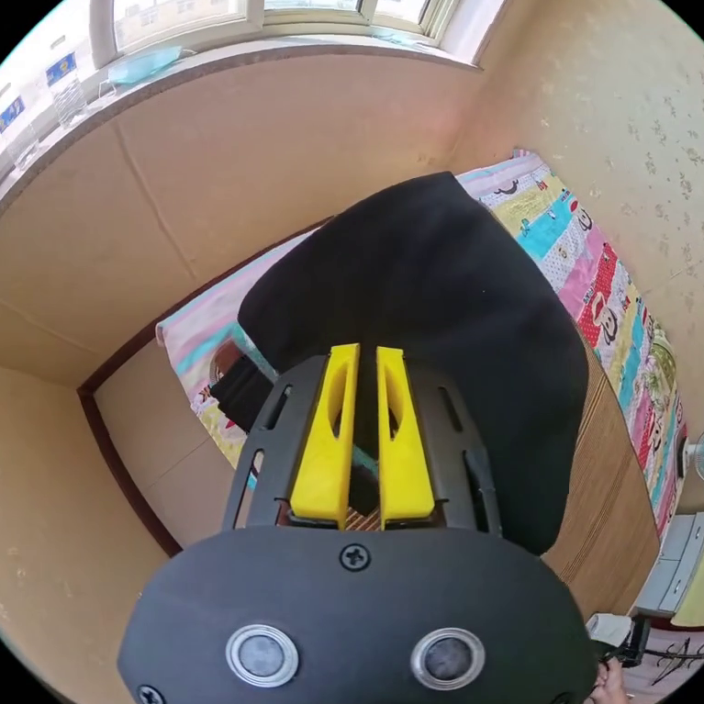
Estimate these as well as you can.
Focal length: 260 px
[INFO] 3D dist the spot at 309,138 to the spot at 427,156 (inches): 34
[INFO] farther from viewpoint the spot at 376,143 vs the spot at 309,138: spot at 376,143
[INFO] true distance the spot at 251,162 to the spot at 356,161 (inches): 22
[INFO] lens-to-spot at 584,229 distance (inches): 33
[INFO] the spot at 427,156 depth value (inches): 52
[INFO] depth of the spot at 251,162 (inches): 32
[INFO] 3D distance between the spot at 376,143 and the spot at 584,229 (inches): 44
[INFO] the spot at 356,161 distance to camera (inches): 44
